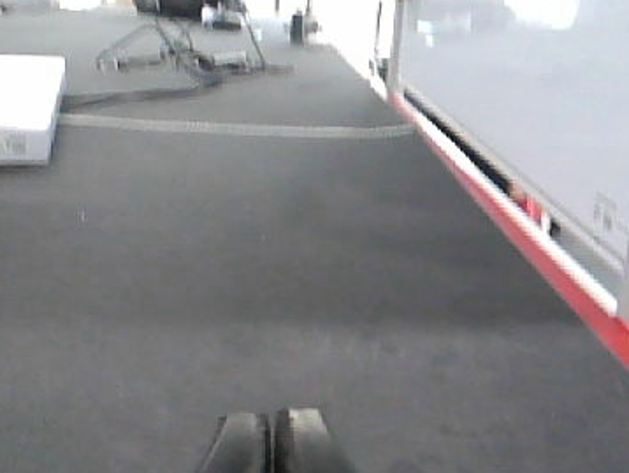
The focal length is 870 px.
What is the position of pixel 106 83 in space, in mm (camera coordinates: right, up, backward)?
(-412, 303, -1705)

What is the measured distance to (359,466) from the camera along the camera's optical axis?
507 millimetres

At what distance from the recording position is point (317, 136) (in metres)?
1.342

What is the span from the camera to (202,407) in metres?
0.559

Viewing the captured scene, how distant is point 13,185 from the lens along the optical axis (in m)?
0.998

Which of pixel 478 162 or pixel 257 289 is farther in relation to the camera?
pixel 478 162

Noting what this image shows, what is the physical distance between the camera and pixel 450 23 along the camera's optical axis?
143.8cm

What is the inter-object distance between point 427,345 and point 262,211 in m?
0.349

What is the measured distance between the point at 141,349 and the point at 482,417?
0.246m

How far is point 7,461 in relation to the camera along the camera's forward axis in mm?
486

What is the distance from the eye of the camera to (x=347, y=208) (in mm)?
1003

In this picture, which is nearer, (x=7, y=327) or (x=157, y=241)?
(x=7, y=327)

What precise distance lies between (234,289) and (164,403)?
0.206 metres

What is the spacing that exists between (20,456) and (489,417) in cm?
29.6

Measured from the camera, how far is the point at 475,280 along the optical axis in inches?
31.76

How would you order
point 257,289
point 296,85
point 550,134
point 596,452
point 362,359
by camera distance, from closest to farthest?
point 596,452
point 362,359
point 257,289
point 550,134
point 296,85

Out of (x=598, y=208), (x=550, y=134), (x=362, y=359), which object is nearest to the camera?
(x=362, y=359)

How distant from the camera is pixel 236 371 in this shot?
1.990 feet

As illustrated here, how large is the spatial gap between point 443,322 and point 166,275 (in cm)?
24.8

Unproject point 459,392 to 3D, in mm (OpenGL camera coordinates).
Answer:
(99, -108, -602)

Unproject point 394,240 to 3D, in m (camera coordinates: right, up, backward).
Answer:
(0.082, -0.004, -0.906)

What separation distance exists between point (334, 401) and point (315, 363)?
0.189 ft

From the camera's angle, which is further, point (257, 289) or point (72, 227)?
point (72, 227)
